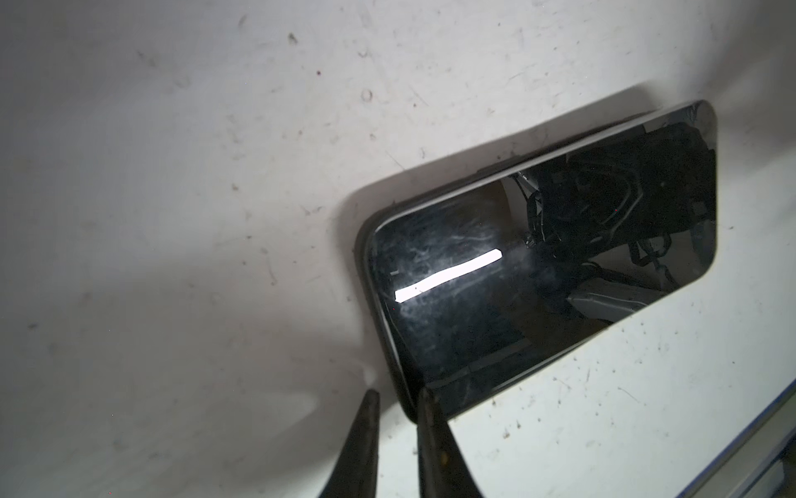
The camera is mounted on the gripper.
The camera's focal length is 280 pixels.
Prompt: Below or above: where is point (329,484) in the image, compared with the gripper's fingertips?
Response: In the image, point (329,484) is below the gripper's fingertips.

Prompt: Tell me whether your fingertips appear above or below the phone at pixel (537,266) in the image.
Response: In the image, the fingertips are below the phone at pixel (537,266).

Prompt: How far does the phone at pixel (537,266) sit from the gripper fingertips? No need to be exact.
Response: Looks like 7 cm.

